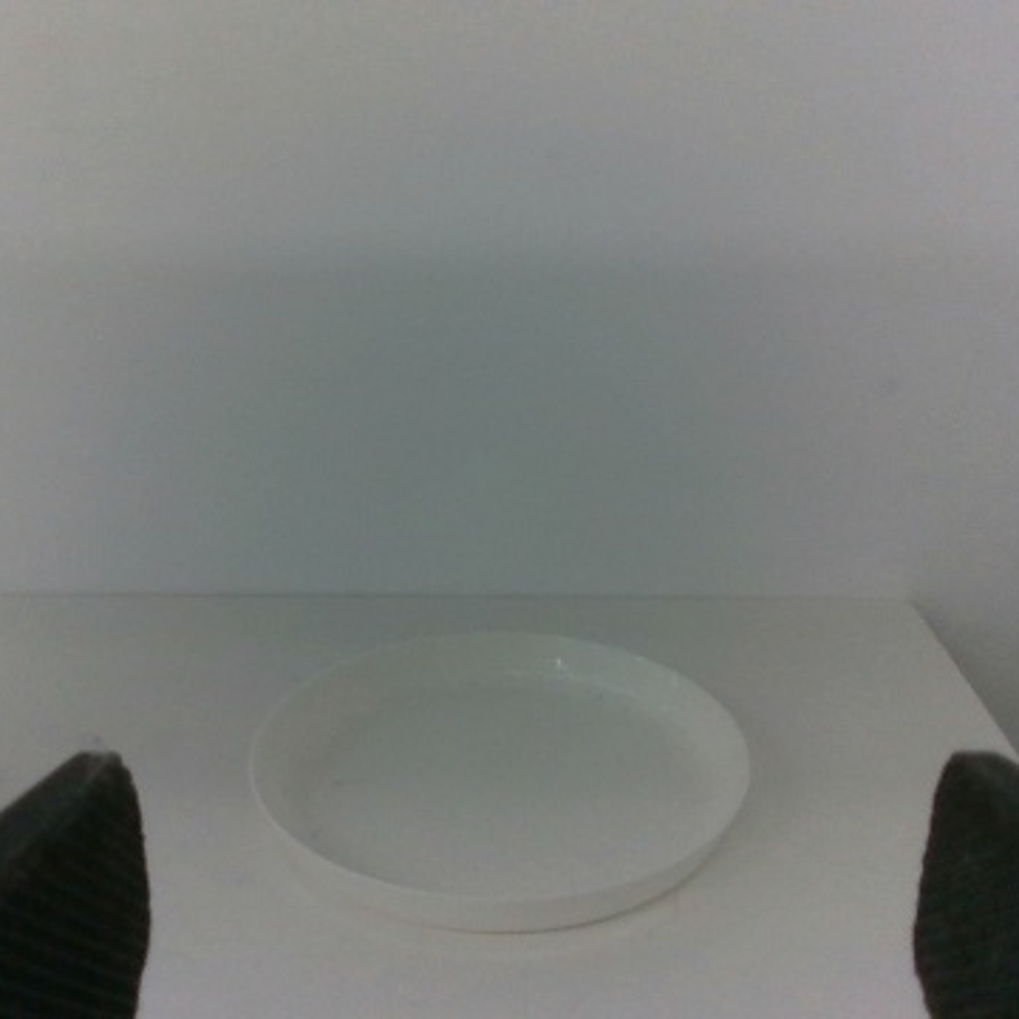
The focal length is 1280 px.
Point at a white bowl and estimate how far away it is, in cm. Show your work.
Location: (502, 776)
Opposite edges: (253, 784), (748, 784)
Apparent size = 748 - 253 = 495 px
Actual size ~ 18.4 cm
Depth = focal length * actual size / apparent size = 1280 * 18.4 / 495 = 47.6 cm
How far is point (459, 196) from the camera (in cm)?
59.0
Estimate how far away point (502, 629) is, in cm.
62.7
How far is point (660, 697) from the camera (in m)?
0.540
